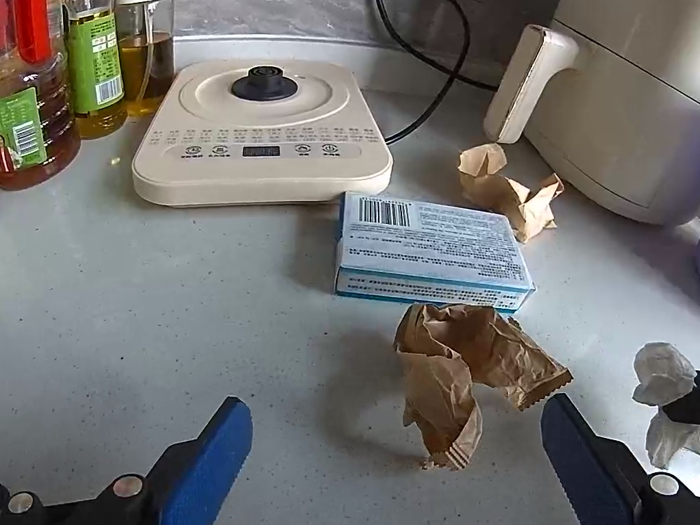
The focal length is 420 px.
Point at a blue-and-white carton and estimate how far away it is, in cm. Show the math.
Position in the image: (429, 254)
Edge pixels: (336, 243), (526, 264)
Span in the image = √((526 − 336)² + (264 − 243)²) = 191 px
Actual span ≈ 10.6 cm
Distance from the camera = focal length × actual span / span in the image = 420 × 10.6 / 191 = 23.3 cm
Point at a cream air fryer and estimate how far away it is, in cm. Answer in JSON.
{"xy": [655, 55], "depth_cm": 23.9}
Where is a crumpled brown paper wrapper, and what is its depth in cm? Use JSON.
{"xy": [463, 369], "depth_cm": 15.3}
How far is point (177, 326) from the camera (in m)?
0.183
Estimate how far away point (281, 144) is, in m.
0.259
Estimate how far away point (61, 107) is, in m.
0.217
